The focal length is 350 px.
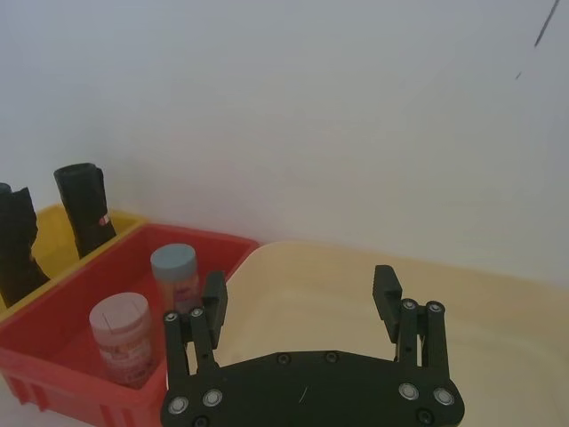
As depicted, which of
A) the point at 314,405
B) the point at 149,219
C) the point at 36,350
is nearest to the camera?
the point at 314,405

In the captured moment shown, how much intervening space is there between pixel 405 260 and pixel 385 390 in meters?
0.316

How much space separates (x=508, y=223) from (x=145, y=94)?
444 mm

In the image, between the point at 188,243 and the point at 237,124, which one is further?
the point at 188,243

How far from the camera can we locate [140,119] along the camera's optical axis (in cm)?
45.9

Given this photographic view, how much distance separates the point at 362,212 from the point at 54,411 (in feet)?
1.186

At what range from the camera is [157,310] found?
1.407 feet

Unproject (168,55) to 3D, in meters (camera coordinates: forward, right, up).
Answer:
(0.408, -0.138, 0.185)

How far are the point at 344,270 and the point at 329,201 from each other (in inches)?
3.45

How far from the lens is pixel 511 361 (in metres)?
0.337

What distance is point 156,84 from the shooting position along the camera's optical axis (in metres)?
0.430

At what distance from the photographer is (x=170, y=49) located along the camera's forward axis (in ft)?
1.326

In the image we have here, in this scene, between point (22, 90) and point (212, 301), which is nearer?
point (212, 301)

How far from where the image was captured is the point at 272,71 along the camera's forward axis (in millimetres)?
374

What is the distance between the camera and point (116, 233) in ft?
1.564

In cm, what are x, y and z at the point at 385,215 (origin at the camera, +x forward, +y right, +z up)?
(39.8, 11.3, -0.3)

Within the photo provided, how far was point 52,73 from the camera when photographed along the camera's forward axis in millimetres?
473

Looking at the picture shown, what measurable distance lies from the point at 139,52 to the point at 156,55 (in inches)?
0.99

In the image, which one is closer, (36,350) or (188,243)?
(36,350)

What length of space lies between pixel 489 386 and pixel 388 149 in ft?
0.797

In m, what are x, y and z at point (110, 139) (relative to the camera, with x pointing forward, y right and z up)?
(0.488, -0.246, 0.104)

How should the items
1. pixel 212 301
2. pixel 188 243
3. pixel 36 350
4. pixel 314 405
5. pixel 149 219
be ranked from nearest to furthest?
pixel 314 405 < pixel 212 301 < pixel 36 350 < pixel 188 243 < pixel 149 219

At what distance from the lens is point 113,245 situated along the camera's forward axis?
0.439m
